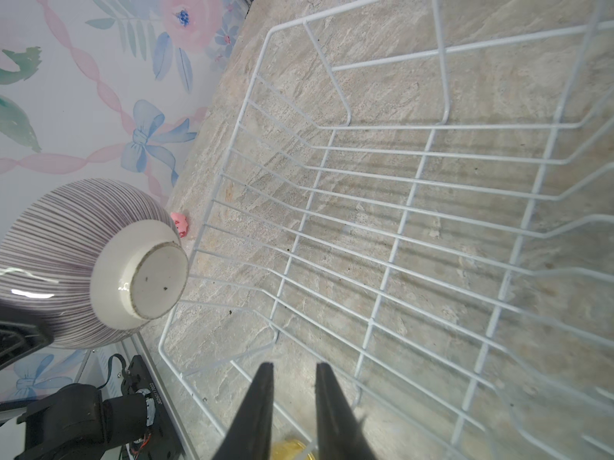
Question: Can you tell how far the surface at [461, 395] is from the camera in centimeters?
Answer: 20.7 cm.

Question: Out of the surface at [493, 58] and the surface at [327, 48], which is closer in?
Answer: The surface at [493, 58].

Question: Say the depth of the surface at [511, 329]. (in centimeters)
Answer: 20.0 cm.

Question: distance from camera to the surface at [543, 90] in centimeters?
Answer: 22.4 cm.

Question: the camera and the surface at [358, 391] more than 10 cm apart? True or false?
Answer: True.

